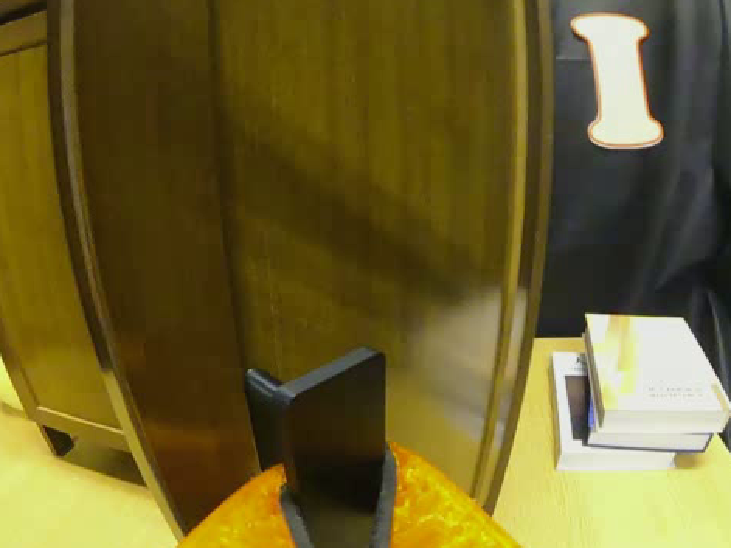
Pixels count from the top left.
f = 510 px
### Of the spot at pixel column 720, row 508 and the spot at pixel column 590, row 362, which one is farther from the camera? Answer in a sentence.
Between the spot at pixel column 720, row 508 and the spot at pixel column 590, row 362, the one that lies farther from the camera is the spot at pixel column 590, row 362.

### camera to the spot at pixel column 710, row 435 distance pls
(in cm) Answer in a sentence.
The range from the camera to the spot at pixel column 710, row 435 is 27 cm.

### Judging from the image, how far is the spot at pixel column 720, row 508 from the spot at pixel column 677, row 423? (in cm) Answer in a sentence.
distance from the spot at pixel column 720, row 508 to the spot at pixel column 677, row 423 is roughly 8 cm

